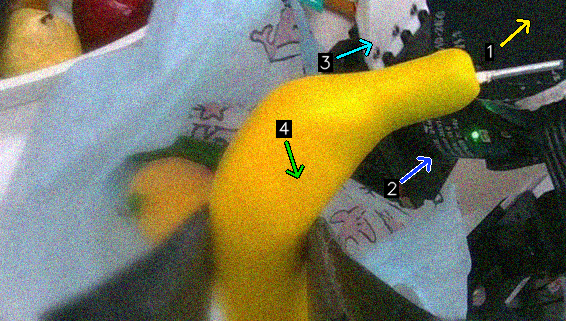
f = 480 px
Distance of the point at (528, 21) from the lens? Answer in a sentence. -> The point at (528, 21) lies at roughly 13.9 cm from the camera.
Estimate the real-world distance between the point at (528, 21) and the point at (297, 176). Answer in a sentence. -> As the crow flies, the point at (528, 21) to the point at (297, 176) is 8.2 cm.
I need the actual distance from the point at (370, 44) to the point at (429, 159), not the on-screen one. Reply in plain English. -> Straight-line distance, the point at (370, 44) to the point at (429, 159): 7.2 cm.
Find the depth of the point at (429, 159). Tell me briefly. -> The point at (429, 159) sits 25.4 cm from the camera.
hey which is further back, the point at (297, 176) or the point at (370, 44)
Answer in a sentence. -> Of the point at (297, 176) and the point at (370, 44), the one farther from the camera is the point at (370, 44).
